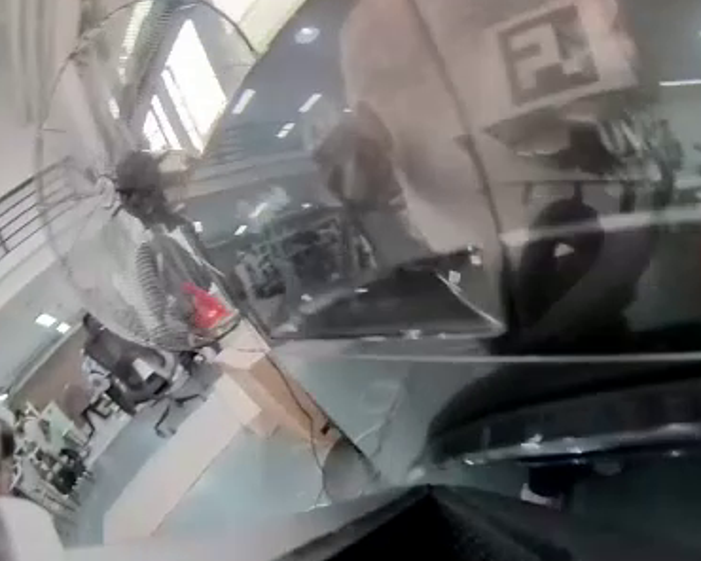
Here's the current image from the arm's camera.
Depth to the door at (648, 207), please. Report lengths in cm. 4.4 cm
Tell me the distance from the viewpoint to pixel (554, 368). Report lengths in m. 0.080 m
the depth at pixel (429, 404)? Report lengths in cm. 14.1 cm
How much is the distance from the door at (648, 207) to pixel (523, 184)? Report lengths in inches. 1.2 in
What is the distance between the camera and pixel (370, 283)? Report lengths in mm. 117 mm
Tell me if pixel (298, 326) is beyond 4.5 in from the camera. yes
